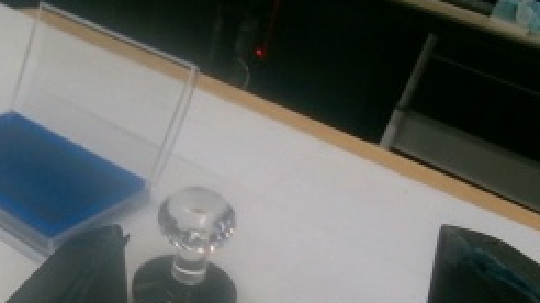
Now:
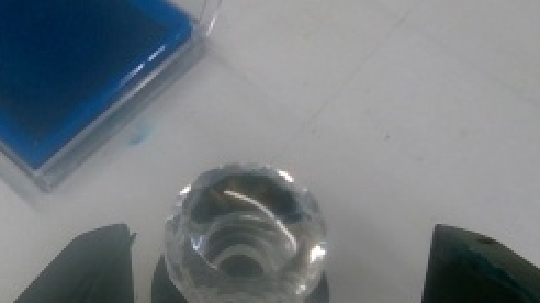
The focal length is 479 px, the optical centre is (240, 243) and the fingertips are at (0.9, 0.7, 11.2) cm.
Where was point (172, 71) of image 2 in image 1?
[130, 206]
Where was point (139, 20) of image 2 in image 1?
[111, 180]
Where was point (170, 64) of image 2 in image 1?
[128, 202]
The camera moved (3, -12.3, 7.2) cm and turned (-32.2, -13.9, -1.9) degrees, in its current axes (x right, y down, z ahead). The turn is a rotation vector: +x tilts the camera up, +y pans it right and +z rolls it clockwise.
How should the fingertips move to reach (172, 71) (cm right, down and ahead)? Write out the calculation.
Match in image 1: (130, 206)
Lens distortion: small
With the camera's turn undone = (130, 206) rotated by (32.2, 13.9, 1.9) degrees = (246, -111)
Disparity in y = -111 − 71 = -182 px
Pixels from centre = -111 − 243 = -354 px
Depth = (focal length × move down − pixels from centre × move ahead) ÷ disparity = (479 × (-12.3) − (-354) × 7.2) ÷ (-182) = (-5891.7 − (-2548.8)) ÷ (-182) = -3342.9 ÷ (-182) = 18.4 cm
Right of the camera = (x − centre x) × depth ÷ focal length = (172 − 240) × 18.4 ÷ 479 = -2.6 cm
Down from the camera = (y − centre y) × depth ÷ focal length = (71 − 243) × 18.4 ÷ 479 = -6.6 cm
Offset = (right, down, depth) − fingertips = (-2.6, -6.6, 18.4) − (0.9, 0.7, 11.2) = (-3.5, -7.3, 7.2) cm
Is that point where the fingertips would close? no
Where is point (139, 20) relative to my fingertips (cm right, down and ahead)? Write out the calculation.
Match in image 1: (111, 180)
Lens distortion: small
With the camera's turn undone = (111, 180) rotated by (32.2, 13.9, 1.9) degrees = (223, -149)
Disparity in y = -149 − 20 = -169 px
Pixels from centre = -149 − 243 = -392 px
Depth = (focal length × move down − pixels from centre × move ahead) ÷ disparity = (479 × (-12.3) − (-392) × 7.2) ÷ (-169) = (-5891.7 − (-2822.4)) ÷ (-169) = -3069.3 ÷ (-169) = 18.2 cm
Right of the camera = (x − centre x) × depth ÷ focal length = (139 − 240) × 18.2 ÷ 479 = -3.8 cm
Down from the camera = (y − centre y) × depth ÷ focal length = (20 − 243) × 18.2 ÷ 479 = -8.5 cm
Offset = (right, down, depth) − fingertips = (-3.8, -8.5, 18.2) − (0.9, 0.7, 11.2) = (-4.7, -9.2, 7.0) cm
Is that point where the fingertips would close? no
